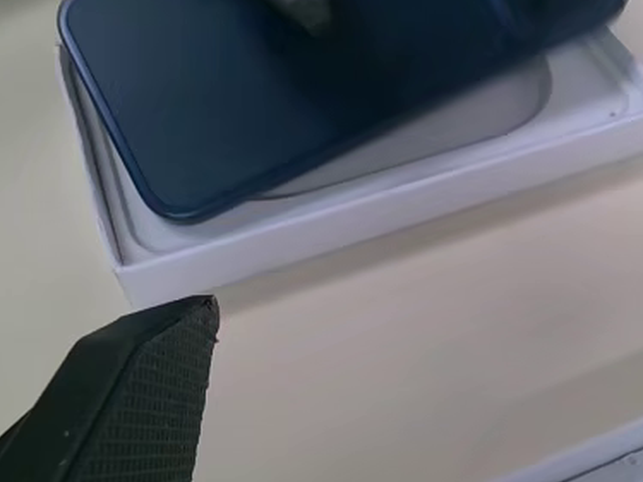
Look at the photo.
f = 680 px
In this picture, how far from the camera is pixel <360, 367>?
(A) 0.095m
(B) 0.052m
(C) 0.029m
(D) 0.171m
D
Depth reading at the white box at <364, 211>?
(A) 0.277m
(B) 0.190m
B
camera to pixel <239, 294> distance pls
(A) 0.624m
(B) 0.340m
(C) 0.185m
C
